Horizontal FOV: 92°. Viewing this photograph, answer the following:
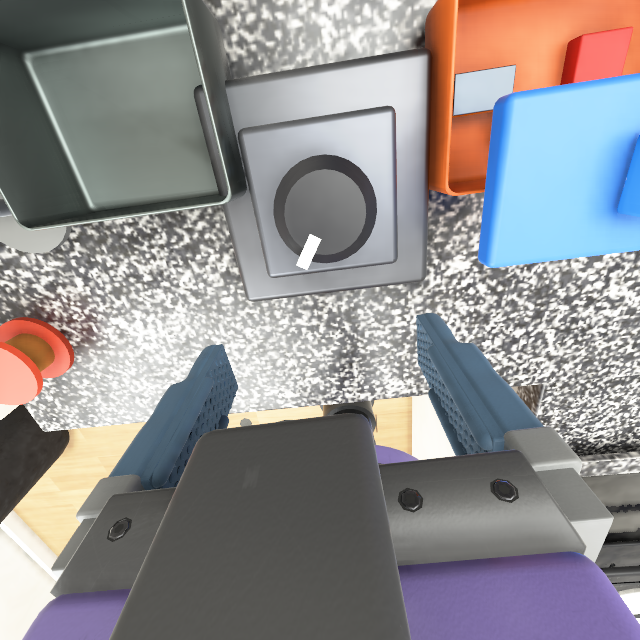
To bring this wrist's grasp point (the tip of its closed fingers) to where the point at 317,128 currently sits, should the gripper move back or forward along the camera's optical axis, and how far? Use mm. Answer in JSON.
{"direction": "forward", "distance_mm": 71}

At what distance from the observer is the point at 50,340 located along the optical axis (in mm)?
398

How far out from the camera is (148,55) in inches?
10.63

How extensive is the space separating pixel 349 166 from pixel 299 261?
2.60 inches

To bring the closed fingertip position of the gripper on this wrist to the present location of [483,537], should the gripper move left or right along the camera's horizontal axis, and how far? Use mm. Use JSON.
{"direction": "right", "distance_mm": 27}

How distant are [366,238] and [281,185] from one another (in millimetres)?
65

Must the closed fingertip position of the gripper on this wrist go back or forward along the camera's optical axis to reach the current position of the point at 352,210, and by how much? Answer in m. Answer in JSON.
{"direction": "forward", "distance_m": 0.038}

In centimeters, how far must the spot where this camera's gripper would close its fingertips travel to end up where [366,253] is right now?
14.2

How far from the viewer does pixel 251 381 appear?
1.433 ft

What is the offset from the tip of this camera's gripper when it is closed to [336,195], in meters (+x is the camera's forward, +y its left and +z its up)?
(0.034, -0.009, 0.094)

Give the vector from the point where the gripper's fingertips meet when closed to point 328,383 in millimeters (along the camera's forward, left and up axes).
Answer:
(280, -11, -73)

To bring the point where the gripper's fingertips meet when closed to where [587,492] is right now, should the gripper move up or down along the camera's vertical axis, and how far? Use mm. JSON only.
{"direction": "down", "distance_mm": 20}

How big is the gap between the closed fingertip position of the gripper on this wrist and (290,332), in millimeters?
246

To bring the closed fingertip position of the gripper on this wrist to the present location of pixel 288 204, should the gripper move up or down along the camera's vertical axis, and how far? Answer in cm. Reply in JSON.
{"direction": "up", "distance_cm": 8.9}

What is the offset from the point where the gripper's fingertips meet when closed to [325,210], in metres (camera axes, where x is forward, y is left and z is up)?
(0.039, -0.003, 0.086)

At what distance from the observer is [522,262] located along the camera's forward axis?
20.8cm

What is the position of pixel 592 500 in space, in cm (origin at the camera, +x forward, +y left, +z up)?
(6.4, -5.7, -3.7)

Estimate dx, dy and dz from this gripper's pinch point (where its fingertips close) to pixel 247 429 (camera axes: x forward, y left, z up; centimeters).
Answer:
(-10.2, 1.4, -0.3)

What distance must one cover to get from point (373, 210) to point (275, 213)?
64 mm

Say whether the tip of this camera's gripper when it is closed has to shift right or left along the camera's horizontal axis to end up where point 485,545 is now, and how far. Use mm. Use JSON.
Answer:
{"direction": "right", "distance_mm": 27}
